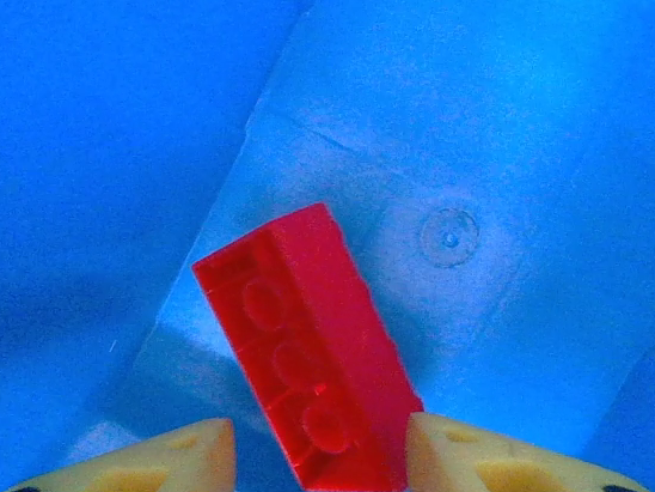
> Depth of the red brick at column 308, row 351 from the viewer? A rough figure will do. Not visible? Then just say "none".
10 cm
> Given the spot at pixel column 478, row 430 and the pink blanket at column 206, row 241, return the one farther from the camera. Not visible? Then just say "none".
none
> What depth does the camera see the spot at pixel column 124, row 435 at? A rough figure will do.
13 cm
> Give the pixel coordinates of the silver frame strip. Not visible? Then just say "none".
none
